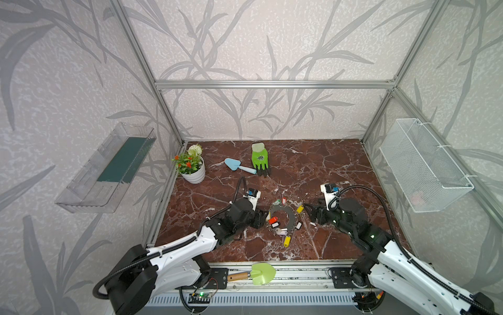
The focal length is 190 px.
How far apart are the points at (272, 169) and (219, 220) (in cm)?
51.3
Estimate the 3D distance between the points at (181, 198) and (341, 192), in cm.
76.1
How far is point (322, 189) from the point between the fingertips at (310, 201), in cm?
10.6
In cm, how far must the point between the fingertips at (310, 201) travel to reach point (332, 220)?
13.1
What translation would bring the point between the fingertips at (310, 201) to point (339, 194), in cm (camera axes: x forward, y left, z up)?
-11.9, -7.1, 5.1
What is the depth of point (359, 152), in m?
1.179
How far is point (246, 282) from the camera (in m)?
0.743
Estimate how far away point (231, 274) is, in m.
0.763
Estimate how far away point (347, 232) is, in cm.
62.1
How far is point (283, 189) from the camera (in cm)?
101.5
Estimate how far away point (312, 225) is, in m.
0.892
